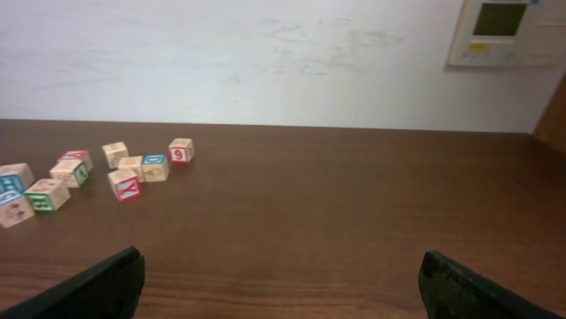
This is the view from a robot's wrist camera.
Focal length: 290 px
What's the distance from my viewpoint to the spot at pixel column 517, row 21, in centimetres? Round it. Format: JSON

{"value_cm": 51}

What's the distance from my viewpoint to the spot at pixel column 211, row 225, in centimetres? Round it. Format: JSON

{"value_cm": 35}

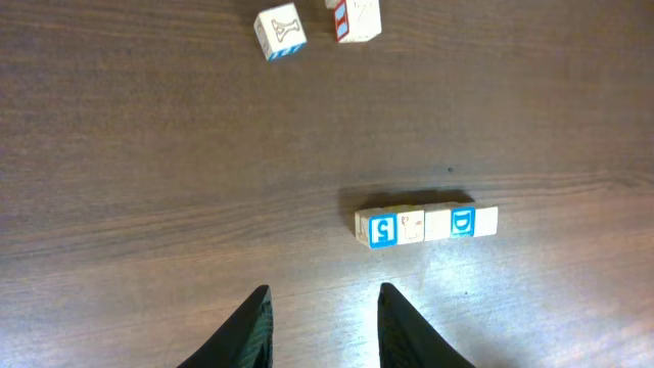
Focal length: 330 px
What's the distance from my viewpoint to the spot at pixel column 168, row 315, in centimetres? Round it. Format: JSON

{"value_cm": 28}

What's the distance from my viewpoint to the spot at pixel column 145, row 27, in centimetres? Round it. Format: JSON

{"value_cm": 25}

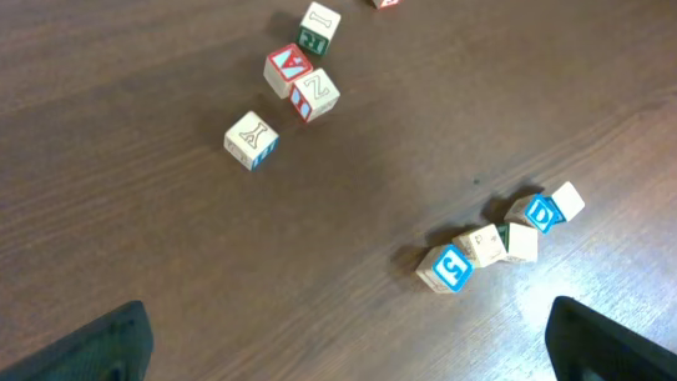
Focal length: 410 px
What's the distance from my viewpoint to the spot at pixel column 565, row 126, in centimetres? Round it. Format: JSON

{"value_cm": 45}

What's the distance from my viewpoint to the spot at pixel column 246, row 181, in centimetres? Round it. Format: JSON

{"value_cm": 34}

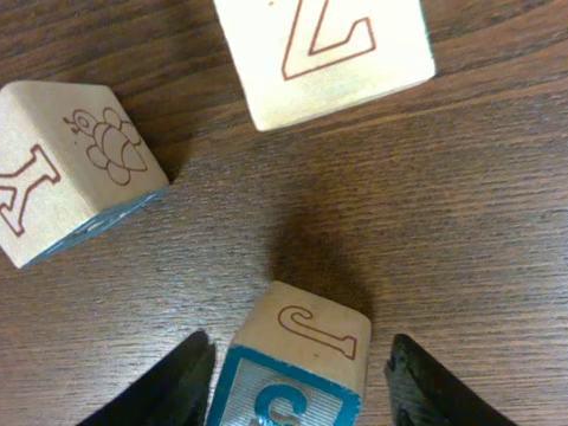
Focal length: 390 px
What's the distance from my viewpoint to the spot at pixel column 121, row 76, in centimetres? Round it. Format: JSON

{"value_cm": 10}

What's the distance from my viewpoint to the spot at pixel column 471, row 193, in centimetres? Round it. Format: JSON

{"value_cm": 9}

